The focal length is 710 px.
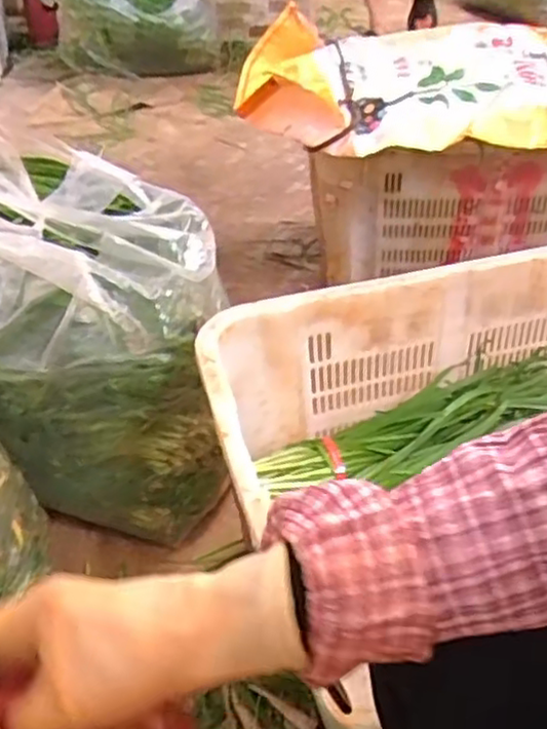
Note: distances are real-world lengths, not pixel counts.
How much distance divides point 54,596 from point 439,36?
1.362 metres

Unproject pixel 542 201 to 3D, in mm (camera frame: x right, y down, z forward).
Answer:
(473, -283, 1243)

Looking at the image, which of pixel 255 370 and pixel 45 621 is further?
pixel 255 370

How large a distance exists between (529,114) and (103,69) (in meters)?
1.659

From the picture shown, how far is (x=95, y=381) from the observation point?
0.863 metres

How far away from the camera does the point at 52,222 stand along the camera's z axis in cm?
93.5

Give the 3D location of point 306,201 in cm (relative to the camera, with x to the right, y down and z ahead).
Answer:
(8.4, -38.5, 175.7)

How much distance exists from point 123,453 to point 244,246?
0.827 metres

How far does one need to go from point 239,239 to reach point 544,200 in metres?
0.694

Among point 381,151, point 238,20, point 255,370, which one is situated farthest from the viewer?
point 238,20

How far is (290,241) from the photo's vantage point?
164.8 centimetres

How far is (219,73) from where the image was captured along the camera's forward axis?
7.916 feet

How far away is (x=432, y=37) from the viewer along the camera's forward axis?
1426 mm

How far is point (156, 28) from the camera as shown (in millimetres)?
2296

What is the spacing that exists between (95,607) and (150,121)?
6.805 feet

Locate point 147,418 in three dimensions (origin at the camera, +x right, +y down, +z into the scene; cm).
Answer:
(-15.6, 7.0, 90.6)

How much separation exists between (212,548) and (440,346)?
1.438 feet

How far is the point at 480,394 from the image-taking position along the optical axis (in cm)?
93.1

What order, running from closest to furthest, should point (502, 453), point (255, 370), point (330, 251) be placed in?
point (502, 453) < point (255, 370) < point (330, 251)

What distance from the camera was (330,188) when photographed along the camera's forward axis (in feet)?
4.184

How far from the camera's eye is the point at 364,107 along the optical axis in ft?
4.100

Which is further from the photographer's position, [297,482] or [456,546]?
[297,482]

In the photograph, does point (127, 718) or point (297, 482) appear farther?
point (297, 482)
